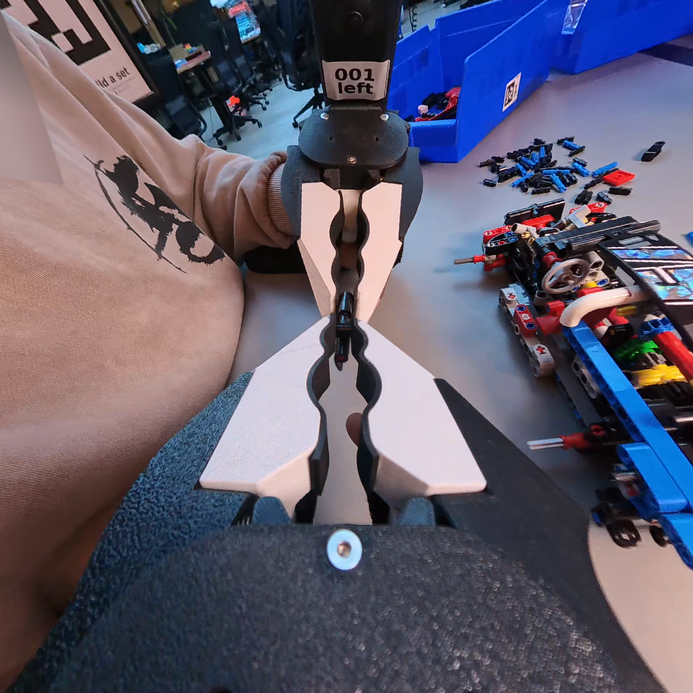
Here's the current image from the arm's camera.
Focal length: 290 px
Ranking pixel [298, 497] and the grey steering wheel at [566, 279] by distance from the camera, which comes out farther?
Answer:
Seen from the camera, of pixel [298, 497] and the grey steering wheel at [566, 279] the further one is the grey steering wheel at [566, 279].
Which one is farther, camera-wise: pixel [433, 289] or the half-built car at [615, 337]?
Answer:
Checking pixel [433, 289] against the half-built car at [615, 337], the farther from the camera turns out to be pixel [433, 289].
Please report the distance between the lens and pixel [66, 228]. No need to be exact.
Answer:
Pixel [66, 228] sits 19 centimeters from the camera.
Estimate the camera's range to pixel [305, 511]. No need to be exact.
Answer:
Pixel [305, 511] lies at roughly 17 centimeters from the camera.
